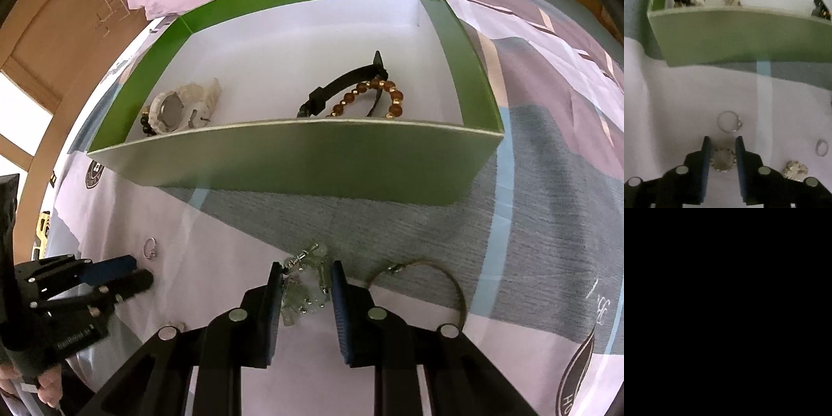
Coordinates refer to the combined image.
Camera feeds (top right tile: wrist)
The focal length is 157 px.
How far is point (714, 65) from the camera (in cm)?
14.5
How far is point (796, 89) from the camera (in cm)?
15.0
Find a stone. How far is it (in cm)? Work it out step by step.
Location: (729, 121)
Edges: (724, 111), (733, 133)
Size in the image = √((733 − 724)² + (133 − 111)²) = 24 px
True size ≈ 2.1 cm
Distance from the camera = focal length × true size ÷ size in the image = 157 × 2.1 ÷ 24 = 13.7 cm
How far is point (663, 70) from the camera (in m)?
0.137
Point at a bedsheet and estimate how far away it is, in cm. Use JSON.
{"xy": [625, 117], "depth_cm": 10.6}
